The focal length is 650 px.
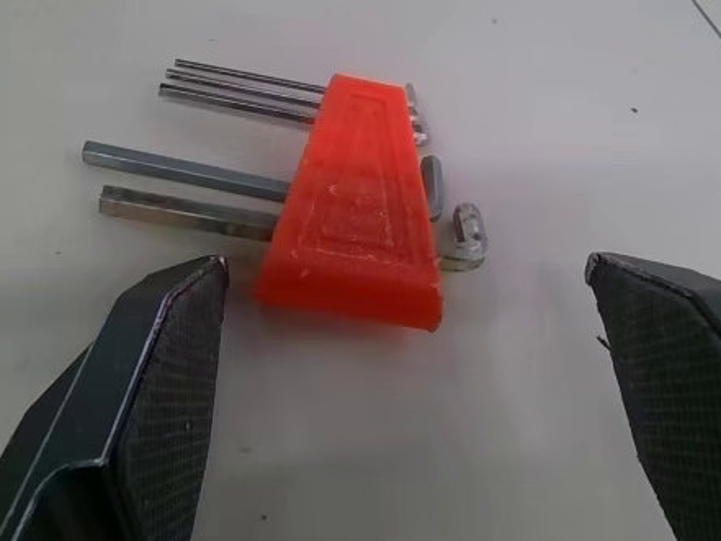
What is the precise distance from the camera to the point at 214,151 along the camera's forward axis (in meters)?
0.133

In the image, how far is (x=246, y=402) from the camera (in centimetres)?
10.6

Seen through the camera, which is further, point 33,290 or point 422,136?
point 422,136

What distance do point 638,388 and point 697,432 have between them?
15 millimetres

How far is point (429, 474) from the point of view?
110mm

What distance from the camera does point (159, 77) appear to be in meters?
0.138

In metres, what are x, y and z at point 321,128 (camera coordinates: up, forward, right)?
(0.027, 0.118, -0.007)

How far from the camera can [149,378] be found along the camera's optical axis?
2.58 inches

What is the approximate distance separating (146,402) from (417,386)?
6.2cm

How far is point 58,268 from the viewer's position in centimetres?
10.9

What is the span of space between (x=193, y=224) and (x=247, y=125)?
31 mm

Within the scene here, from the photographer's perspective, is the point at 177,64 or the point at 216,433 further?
the point at 177,64

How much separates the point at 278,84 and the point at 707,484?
11.4 cm

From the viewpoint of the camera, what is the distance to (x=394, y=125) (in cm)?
12.3

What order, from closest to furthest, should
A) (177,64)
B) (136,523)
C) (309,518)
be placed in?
(136,523) → (309,518) → (177,64)

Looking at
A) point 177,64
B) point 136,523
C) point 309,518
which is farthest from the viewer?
point 177,64

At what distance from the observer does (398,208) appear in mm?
110

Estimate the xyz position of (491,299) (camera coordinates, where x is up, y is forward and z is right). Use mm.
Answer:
(-6, 131, 26)

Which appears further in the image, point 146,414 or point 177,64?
point 177,64

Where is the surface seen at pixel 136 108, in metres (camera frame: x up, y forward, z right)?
(0.034, 0.131, -0.047)

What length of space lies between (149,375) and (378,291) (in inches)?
1.71

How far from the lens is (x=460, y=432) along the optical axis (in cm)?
11.5

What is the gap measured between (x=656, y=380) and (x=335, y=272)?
4.6 cm
